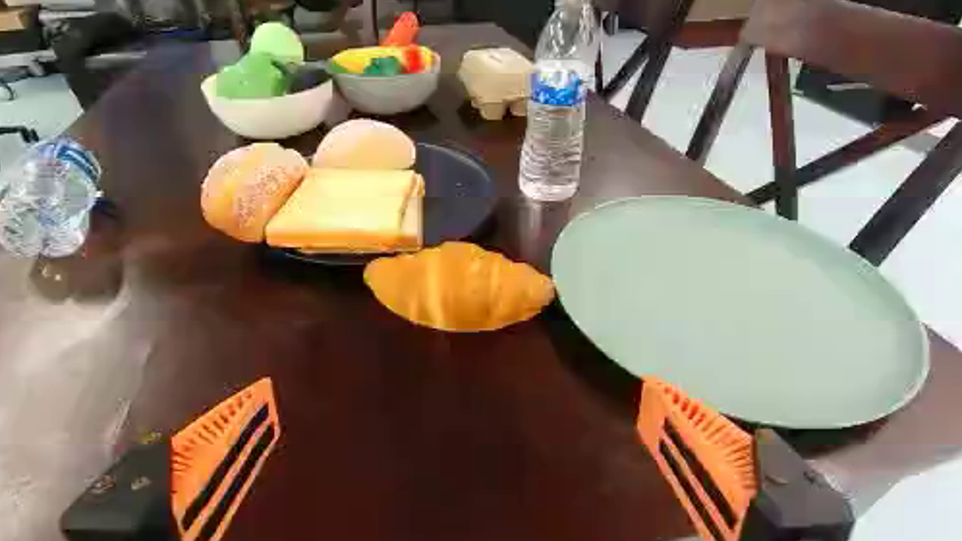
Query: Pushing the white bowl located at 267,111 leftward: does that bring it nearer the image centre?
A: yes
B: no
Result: B
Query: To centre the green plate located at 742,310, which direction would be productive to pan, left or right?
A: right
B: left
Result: A
